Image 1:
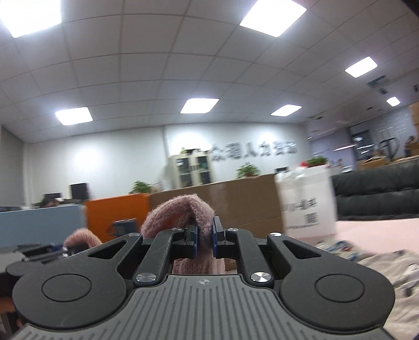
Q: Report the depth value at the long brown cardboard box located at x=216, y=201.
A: around 0.57 m
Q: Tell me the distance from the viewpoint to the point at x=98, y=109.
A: around 2.84 m
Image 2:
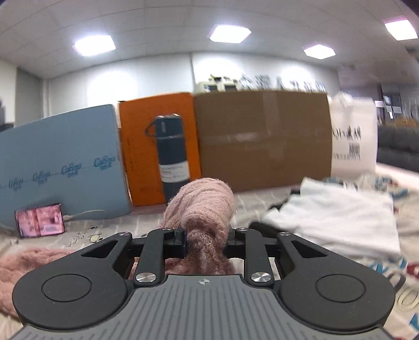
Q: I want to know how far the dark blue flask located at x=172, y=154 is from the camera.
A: around 0.41 m
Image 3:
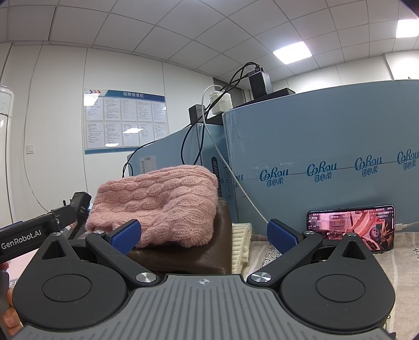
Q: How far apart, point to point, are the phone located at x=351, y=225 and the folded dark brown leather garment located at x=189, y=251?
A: around 0.25 m
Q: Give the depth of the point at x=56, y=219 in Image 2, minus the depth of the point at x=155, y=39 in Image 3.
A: -1.64 m
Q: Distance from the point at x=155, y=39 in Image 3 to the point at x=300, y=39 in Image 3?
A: around 2.07 m
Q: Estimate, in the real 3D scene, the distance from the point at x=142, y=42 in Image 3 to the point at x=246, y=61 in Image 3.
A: around 1.75 m
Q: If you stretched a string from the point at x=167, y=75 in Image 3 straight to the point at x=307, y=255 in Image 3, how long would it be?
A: around 3.05 m
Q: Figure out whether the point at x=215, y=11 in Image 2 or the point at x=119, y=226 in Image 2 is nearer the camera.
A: the point at x=119, y=226 in Image 2
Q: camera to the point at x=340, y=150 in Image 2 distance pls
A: around 0.56 m
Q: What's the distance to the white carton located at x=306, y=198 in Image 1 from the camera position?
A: around 0.63 m
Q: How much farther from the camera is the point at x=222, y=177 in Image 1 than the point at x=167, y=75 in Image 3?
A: 1.72 m
